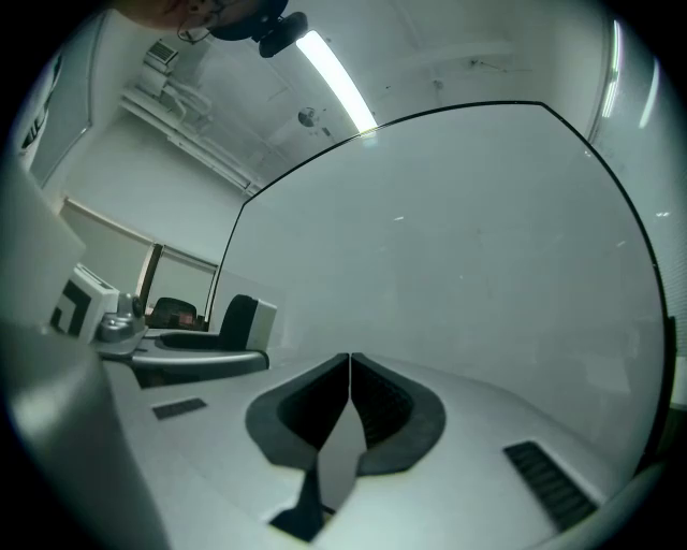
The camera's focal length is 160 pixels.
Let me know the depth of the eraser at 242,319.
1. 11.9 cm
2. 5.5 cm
1.
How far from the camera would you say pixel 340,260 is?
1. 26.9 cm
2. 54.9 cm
1.
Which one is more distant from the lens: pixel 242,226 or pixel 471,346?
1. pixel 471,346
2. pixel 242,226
2.
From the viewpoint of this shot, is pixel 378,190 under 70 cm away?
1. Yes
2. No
1.
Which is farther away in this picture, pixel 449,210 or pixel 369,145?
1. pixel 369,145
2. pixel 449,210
1.
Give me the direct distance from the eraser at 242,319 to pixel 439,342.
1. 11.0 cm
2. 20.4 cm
2.
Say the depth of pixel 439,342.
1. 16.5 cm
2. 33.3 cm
1.
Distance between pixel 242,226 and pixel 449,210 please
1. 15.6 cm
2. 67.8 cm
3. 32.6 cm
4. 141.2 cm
2.
